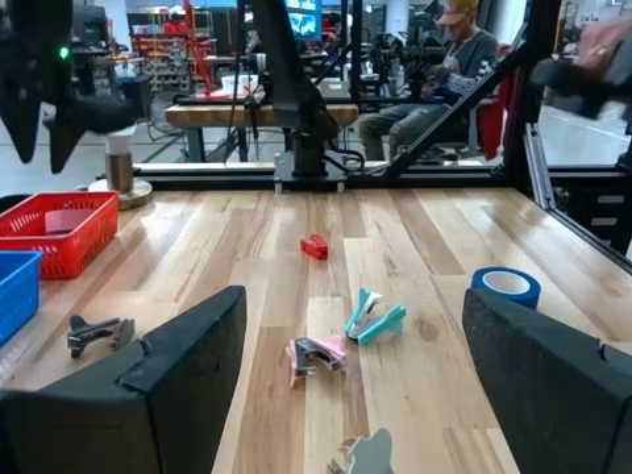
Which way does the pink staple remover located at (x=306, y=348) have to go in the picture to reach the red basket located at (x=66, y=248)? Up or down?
Up
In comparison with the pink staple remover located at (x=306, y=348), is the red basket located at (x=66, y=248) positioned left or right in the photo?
Left
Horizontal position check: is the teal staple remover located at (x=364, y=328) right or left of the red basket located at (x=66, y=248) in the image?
Right
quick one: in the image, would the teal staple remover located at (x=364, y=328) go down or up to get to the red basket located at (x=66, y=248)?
Up
